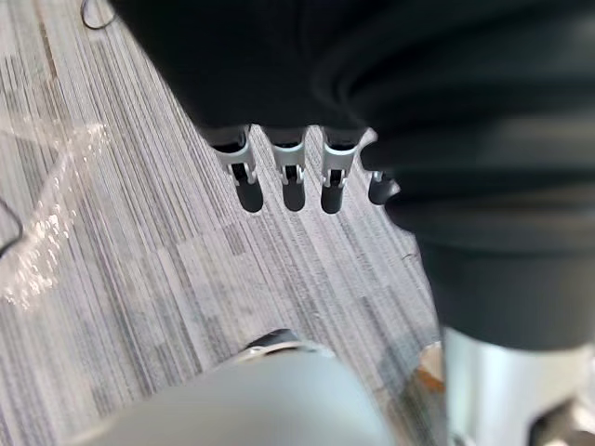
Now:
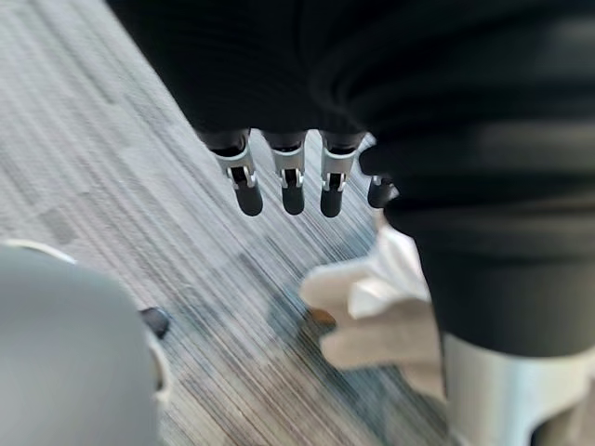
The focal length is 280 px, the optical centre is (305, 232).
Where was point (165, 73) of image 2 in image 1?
on the gripper
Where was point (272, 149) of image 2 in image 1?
on the gripper
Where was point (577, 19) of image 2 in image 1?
on the gripper
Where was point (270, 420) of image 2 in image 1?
out of view
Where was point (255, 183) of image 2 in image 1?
on the gripper
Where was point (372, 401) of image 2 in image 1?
out of view
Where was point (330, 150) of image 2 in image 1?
on the gripper
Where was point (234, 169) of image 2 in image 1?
on the gripper
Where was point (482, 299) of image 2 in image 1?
on the gripper
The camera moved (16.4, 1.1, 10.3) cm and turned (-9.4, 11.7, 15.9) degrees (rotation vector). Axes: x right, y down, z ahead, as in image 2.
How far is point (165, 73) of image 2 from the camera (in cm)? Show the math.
In image 1: it moves with the camera, so can't triangulate
Depth by eye ≈ 7.0 cm
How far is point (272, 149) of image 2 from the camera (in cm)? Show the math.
In image 1: it moves with the camera, so can't triangulate
Depth by eye ≈ 13.7 cm
